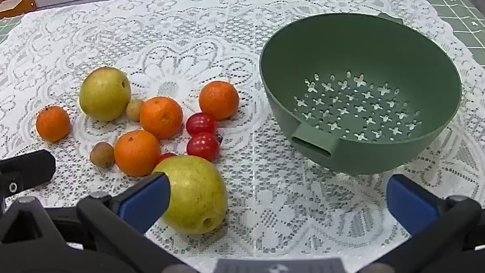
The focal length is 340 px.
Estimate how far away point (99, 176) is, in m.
0.308
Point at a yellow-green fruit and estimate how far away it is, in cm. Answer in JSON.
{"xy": [198, 191], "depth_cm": 23.9}
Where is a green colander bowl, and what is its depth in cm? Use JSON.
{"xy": [363, 92], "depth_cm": 40.0}
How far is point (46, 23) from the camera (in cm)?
58.0
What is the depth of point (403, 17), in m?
0.547
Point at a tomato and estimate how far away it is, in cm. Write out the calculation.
Location: (203, 145)
Endpoints: (189, 140), (219, 149)
Size in pixels = √((219 − 189)² + (149 − 140)²) = 31 px
True size ≈ 3.0 cm
Depth = focal length × true size / size in pixels = 340 × 3.0 / 31 = 32.9 cm
